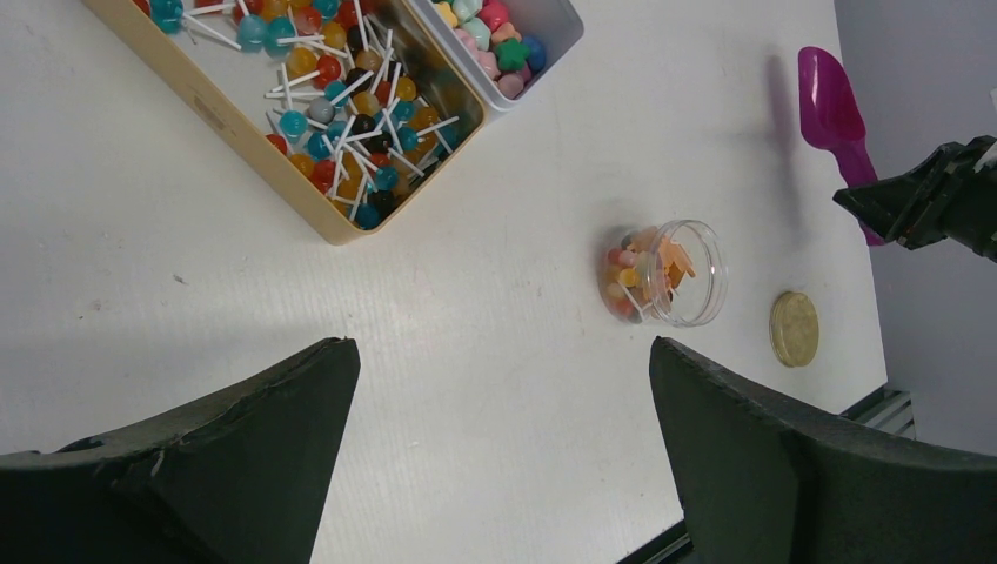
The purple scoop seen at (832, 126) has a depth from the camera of 54.1 centimetres.
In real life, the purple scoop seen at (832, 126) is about 15.5 centimetres long.
